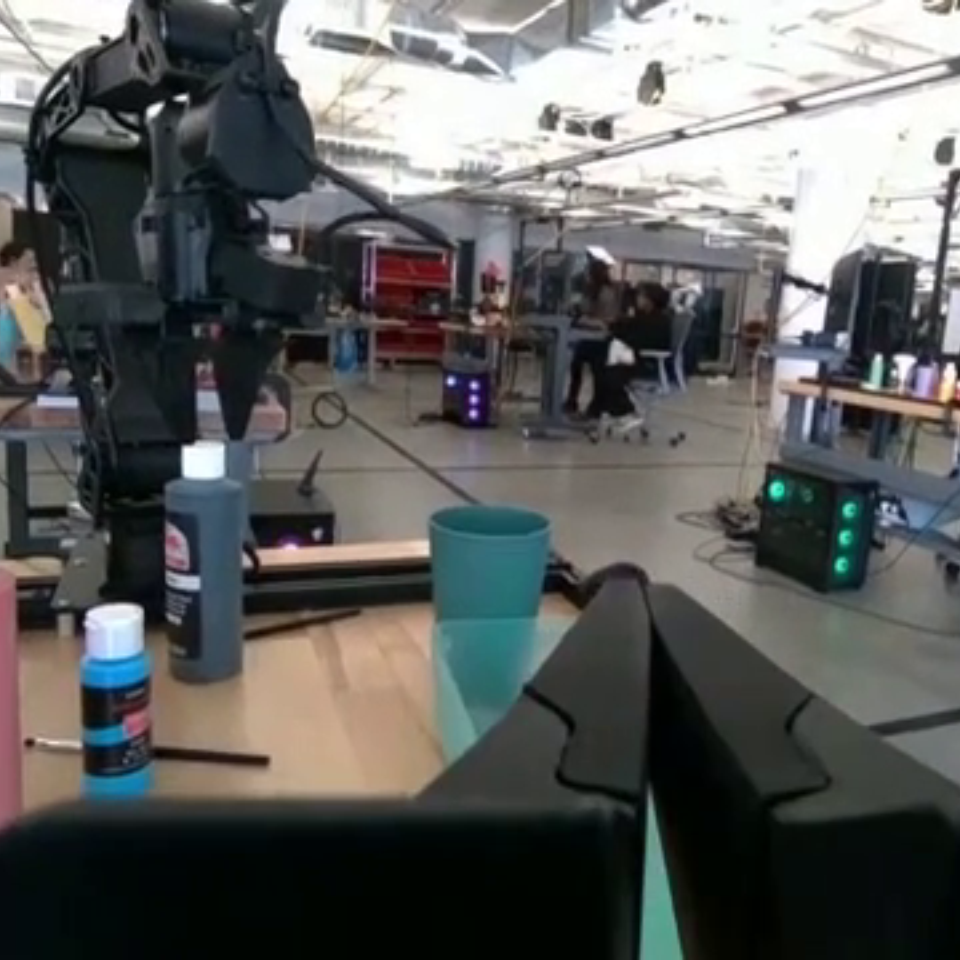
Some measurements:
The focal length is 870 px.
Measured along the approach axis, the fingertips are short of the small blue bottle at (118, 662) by 28.2 centimeters.
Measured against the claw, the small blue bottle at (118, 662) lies left.
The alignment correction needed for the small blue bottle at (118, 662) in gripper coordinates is 24.1 centimeters left and 19.0 centimeters down.
